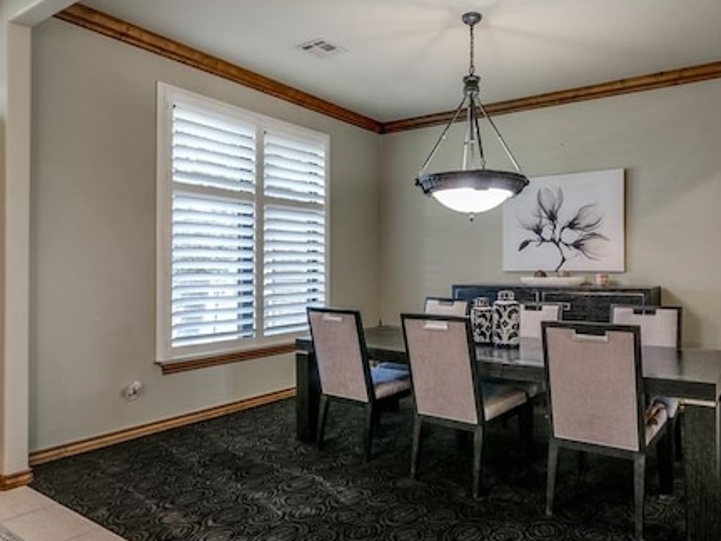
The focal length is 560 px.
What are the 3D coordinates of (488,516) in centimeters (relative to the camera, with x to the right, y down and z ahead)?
(64, 123, 274)

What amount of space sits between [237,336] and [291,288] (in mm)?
731

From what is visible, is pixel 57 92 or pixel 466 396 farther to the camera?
pixel 57 92

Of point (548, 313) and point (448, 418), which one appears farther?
point (548, 313)

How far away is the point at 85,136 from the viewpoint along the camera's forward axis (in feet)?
12.9

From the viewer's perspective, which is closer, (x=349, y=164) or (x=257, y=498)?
(x=257, y=498)

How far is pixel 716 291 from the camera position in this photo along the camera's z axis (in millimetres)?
4365

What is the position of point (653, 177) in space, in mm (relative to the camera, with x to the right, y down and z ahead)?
(2568, -811, 4669)

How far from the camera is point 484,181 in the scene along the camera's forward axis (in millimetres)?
3297

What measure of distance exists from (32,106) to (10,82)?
414mm

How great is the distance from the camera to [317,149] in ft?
18.6

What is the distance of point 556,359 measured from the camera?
2636mm

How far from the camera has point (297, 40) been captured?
4.19 m

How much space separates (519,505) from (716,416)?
107 cm

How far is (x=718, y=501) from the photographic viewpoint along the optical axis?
2291 mm

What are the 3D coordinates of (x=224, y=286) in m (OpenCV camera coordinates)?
(-1.11, 0.13, 4.75)

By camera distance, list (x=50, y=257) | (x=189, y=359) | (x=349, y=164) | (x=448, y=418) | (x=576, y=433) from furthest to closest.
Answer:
1. (x=349, y=164)
2. (x=189, y=359)
3. (x=50, y=257)
4. (x=448, y=418)
5. (x=576, y=433)

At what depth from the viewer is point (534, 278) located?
5.01 metres

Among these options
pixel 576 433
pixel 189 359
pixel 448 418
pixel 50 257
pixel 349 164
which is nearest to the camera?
pixel 576 433

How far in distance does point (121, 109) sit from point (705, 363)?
13.4ft

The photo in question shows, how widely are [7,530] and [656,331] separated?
376 cm

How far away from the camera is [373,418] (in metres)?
3.58

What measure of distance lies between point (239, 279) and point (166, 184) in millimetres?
992
